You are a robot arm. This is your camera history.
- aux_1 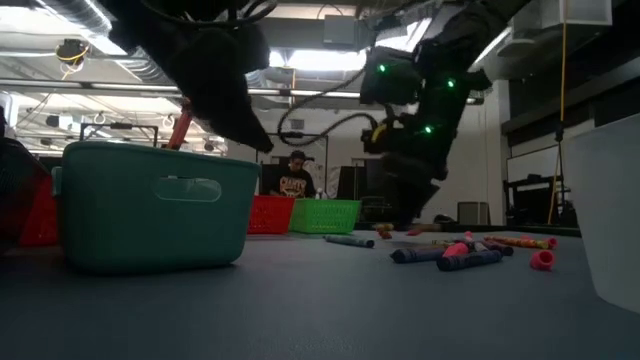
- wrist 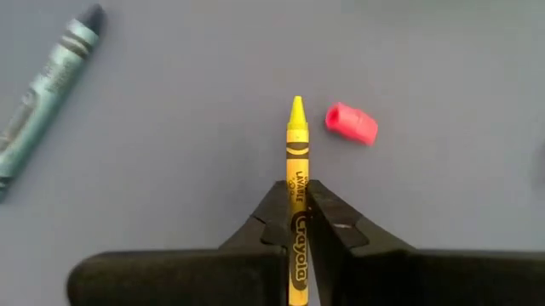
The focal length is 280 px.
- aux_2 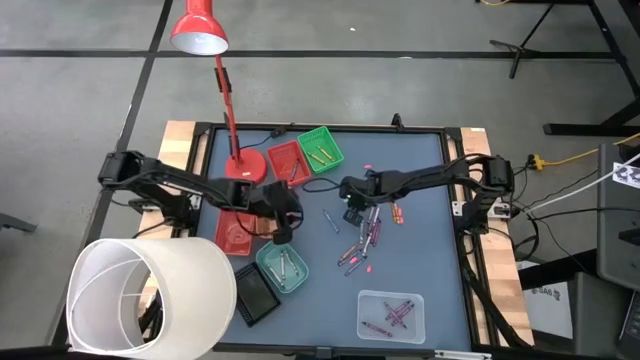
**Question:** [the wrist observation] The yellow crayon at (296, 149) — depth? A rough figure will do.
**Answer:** 10 centimetres.

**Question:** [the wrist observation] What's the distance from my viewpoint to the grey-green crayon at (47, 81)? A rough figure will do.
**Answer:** 11 centimetres.

